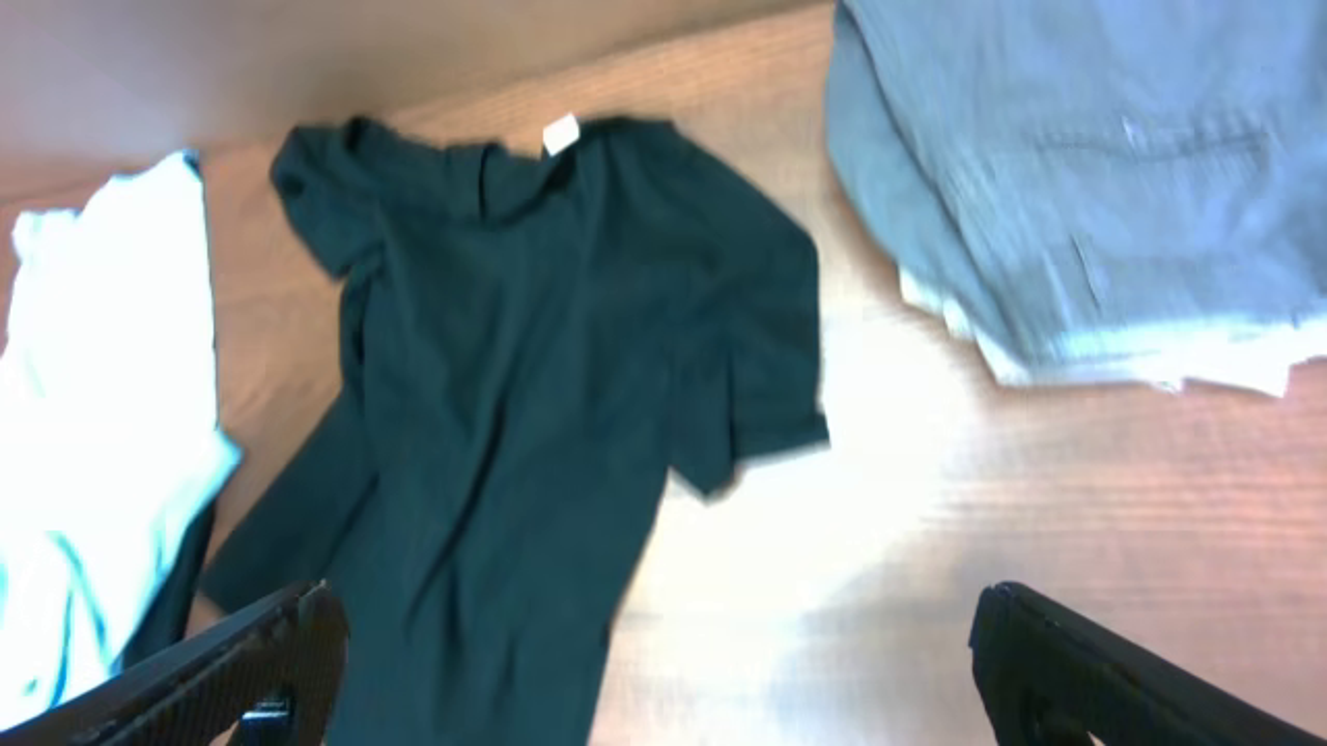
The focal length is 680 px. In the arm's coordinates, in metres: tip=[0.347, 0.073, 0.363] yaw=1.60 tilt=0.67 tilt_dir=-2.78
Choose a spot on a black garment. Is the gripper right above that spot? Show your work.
Black garment: pixel (583, 318)
Spot straight below the gripper: (799, 530)
Error right in the picture ≈ -0.154 m
Error up in the picture ≈ 0.154 m
Picture right, in the arm's axes = (cos(yaw), sin(yaw)) = (cos(1.60), sin(1.60)) = (-0.029, 1.000)
Picture up, in the arm's axes = (-sin(yaw), cos(yaw)) = (-1.000, -0.029)
Move = error right · picture right + error up · picture up = -0.154 · (-0.029, 1.000) + 0.154 · (-1.000, -0.029) = (-0.150, -0.158) m
New position = tip + move = (0.347, 0.073) + (-0.150, -0.158) = (0.197, -0.085) m
Distance to move = √((-0.150)² + (-0.158)²) = 0.218 m
Lined up (within 0.02 m)? 0.218 ≥ 0.02, so no
